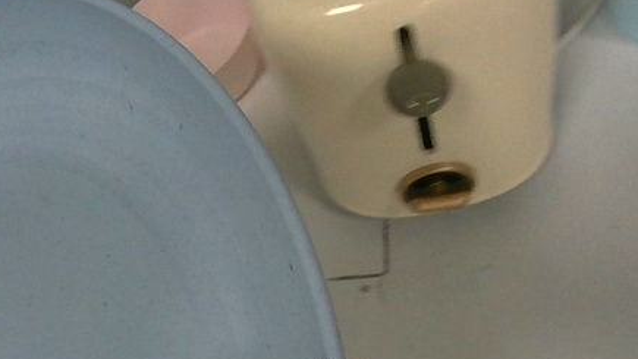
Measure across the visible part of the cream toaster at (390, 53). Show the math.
True size ≈ 12.7 cm
Endpoints: (264, 53), (555, 53)
Size in pixels = 555 - 264 = 291 px
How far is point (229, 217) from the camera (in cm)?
11.9
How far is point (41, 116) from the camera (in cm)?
15.1
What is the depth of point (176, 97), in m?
0.123
